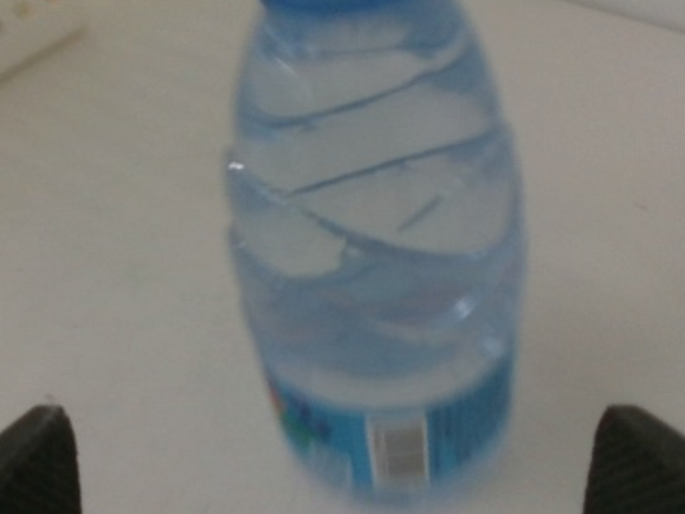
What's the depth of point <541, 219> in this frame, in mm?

313 mm

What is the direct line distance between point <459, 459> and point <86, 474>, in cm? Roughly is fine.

11 cm

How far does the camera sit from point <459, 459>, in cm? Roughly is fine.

22 cm

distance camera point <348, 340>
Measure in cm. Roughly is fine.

17 cm

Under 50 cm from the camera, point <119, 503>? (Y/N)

Y

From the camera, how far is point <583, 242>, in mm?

304 mm

